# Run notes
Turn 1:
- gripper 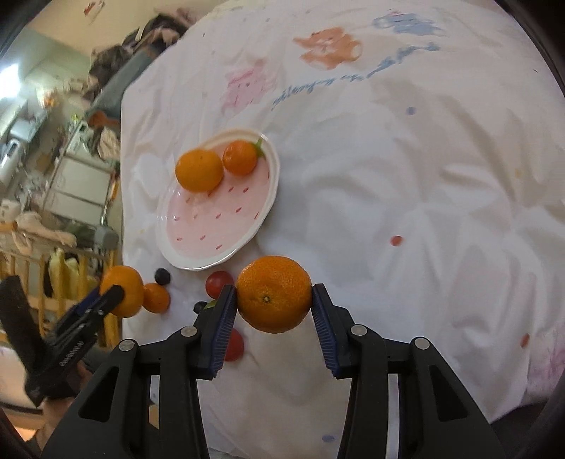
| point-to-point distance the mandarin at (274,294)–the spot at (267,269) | 1.4 cm. |
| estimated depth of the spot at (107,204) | 195.6 cm. |
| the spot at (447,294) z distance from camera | 11.4 cm. |
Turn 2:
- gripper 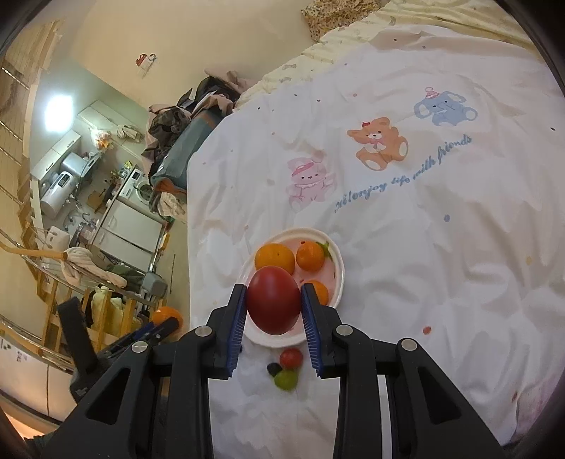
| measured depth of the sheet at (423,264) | 21.4 cm. |
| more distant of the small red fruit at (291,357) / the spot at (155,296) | The spot at (155,296). |
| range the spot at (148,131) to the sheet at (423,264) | 107.8 cm. |
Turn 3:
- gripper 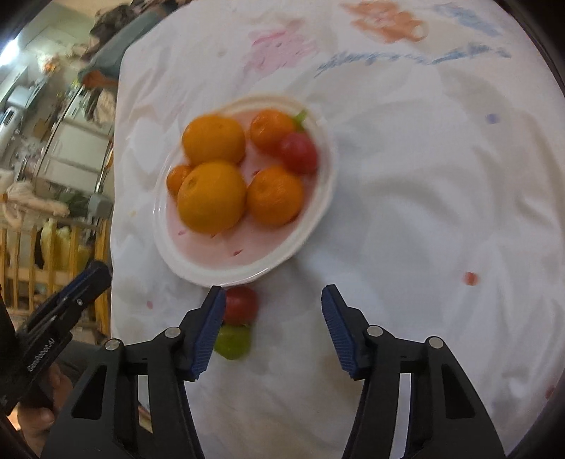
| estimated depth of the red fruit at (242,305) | 15.8 cm. |
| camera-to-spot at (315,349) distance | 13.7 cm. |
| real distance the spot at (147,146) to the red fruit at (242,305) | 28.7 cm. |
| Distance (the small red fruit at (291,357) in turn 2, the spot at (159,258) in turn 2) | 253.6 cm. |
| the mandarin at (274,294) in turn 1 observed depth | 10.7 cm. |
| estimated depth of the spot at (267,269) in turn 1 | 11.3 cm. |
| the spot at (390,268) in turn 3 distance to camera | 12.8 cm. |
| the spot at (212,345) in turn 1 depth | 7.2 cm. |
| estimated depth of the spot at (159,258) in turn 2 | 236.3 cm. |
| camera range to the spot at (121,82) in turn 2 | 112.2 cm. |
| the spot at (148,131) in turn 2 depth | 79.5 cm. |
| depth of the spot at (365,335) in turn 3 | 7.4 cm. |
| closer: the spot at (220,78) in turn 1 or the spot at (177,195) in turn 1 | The spot at (177,195) in turn 1. |
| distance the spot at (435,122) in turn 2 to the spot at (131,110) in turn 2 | 383.6 cm. |
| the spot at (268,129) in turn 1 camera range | 26.3 cm. |
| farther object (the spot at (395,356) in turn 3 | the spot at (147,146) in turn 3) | The spot at (147,146) in turn 3. |
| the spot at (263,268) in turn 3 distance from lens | 14.8 cm. |
